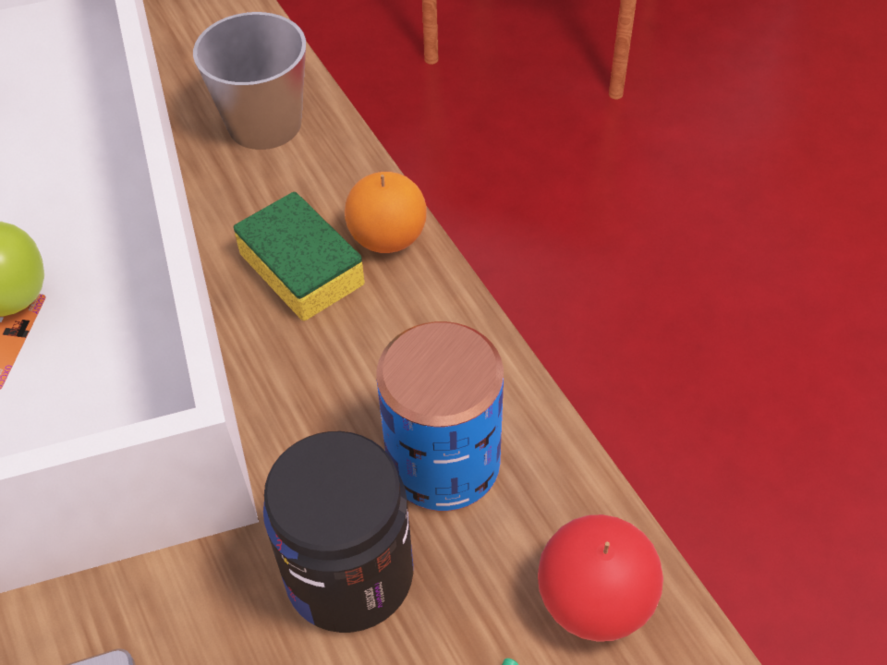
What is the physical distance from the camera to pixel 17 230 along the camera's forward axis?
0.78 meters

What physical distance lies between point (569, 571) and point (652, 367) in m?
1.20

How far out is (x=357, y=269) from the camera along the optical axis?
2.624 feet

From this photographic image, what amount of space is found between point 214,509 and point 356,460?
0.12 m

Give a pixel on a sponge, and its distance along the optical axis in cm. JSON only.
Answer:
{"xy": [299, 255], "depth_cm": 79.6}

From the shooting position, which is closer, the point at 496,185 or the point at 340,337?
the point at 340,337

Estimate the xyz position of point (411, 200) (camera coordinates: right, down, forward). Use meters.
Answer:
(-0.023, -0.096, 0.804)

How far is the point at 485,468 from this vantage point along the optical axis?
26.84 inches

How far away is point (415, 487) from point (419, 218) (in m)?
0.22

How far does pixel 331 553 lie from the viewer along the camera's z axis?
576 millimetres

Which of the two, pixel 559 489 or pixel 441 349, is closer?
pixel 441 349

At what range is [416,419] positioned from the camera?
2.043 ft

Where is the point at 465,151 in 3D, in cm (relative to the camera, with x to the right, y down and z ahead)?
(4.1, -34.2, 208.8)

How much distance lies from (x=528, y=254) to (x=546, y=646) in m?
1.32

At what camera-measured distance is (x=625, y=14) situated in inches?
78.95

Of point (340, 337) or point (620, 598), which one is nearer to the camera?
point (620, 598)

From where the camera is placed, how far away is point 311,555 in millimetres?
580

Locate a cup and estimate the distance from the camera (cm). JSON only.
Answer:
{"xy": [249, 60], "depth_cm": 91.4}

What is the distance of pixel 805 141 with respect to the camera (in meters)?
2.08
